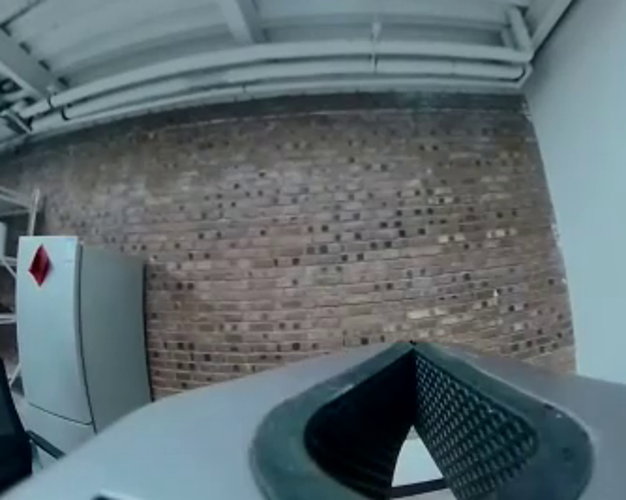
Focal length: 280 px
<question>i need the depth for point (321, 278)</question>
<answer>1.591 m</answer>
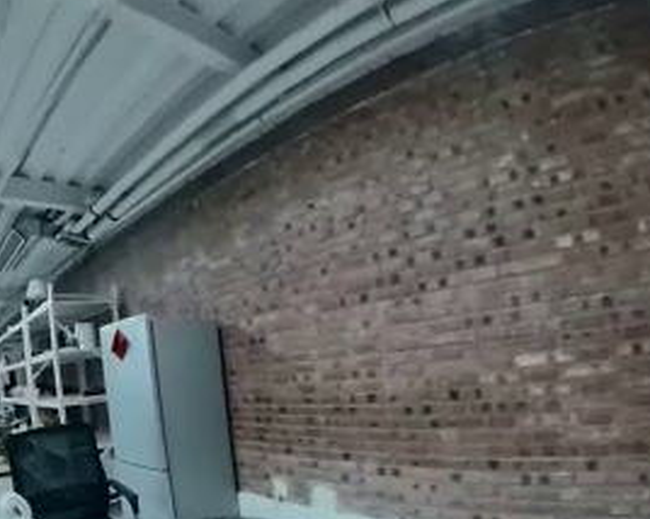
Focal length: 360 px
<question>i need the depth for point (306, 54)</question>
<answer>1.647 m</answer>
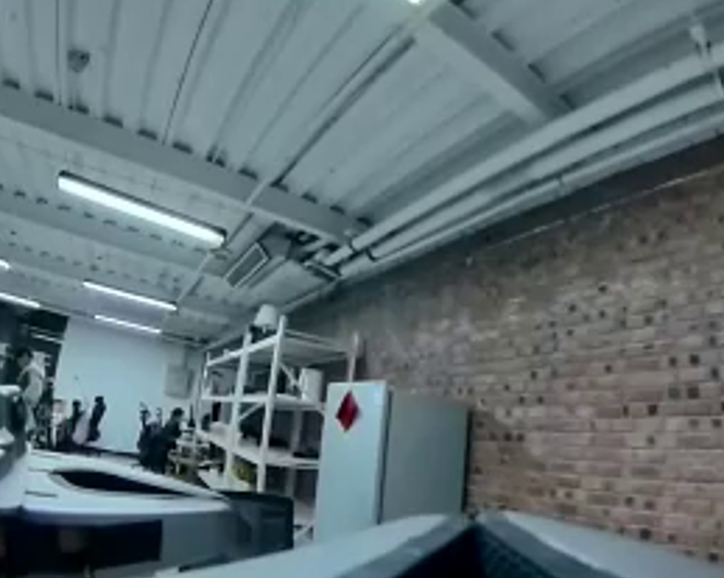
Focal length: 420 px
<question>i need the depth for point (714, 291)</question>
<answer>1.149 m</answer>
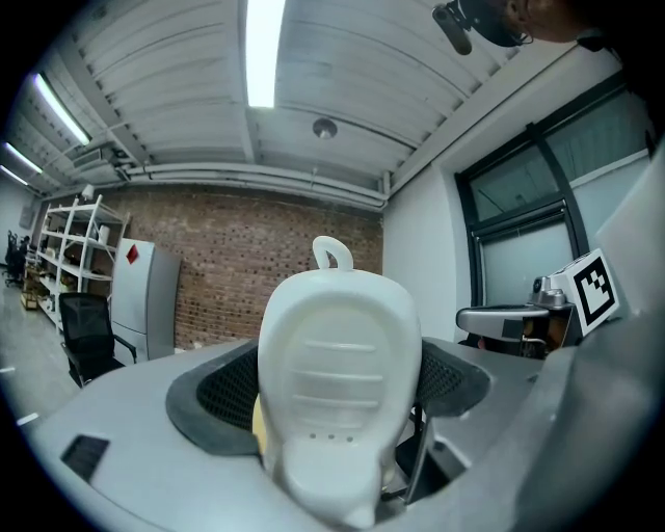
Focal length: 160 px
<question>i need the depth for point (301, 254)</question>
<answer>1.879 m</answer>
